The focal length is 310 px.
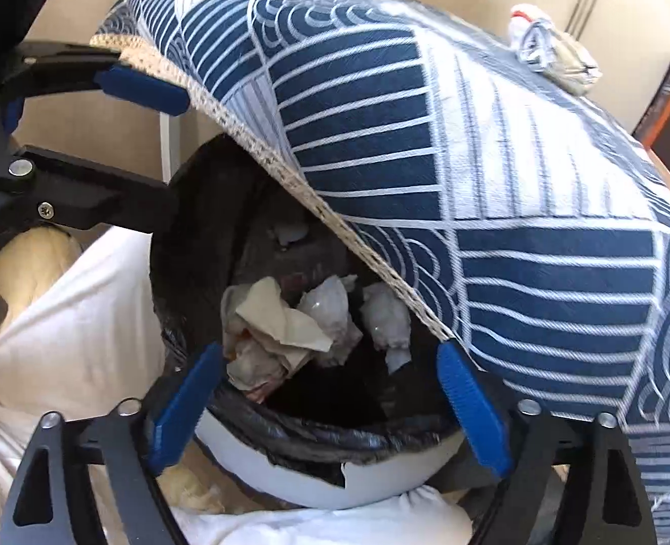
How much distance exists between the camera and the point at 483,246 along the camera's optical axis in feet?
0.293

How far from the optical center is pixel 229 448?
0.255 meters

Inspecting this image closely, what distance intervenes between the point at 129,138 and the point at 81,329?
0.379 metres

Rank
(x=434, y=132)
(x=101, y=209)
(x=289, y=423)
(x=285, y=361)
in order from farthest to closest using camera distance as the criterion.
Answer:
1. (x=285, y=361)
2. (x=289, y=423)
3. (x=434, y=132)
4. (x=101, y=209)

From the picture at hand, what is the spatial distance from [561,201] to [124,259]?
348 millimetres

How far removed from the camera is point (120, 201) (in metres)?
0.070

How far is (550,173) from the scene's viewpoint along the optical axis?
0.070 m

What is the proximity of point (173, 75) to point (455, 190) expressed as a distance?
0.239 meters

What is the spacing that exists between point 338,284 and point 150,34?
0.285 m

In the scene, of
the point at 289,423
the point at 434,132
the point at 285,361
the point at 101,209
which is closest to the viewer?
the point at 101,209

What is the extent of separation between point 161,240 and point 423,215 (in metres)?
0.134

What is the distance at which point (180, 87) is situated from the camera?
13.5cm

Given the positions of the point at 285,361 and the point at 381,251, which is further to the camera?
the point at 285,361

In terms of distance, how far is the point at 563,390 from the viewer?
86mm

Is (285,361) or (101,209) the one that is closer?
(101,209)

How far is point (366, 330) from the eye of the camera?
291 mm

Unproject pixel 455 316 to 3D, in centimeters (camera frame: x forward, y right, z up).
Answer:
(11.2, 4.6, -1.7)

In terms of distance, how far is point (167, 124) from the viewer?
0.380m

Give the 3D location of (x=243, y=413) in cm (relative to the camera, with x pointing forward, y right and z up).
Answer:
(11.2, -3.6, -5.6)

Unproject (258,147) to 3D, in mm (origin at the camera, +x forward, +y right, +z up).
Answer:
(155, -41, 67)

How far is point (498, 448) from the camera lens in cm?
6.4

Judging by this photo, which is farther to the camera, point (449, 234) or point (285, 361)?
point (285, 361)

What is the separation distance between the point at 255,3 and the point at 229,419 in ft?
0.623
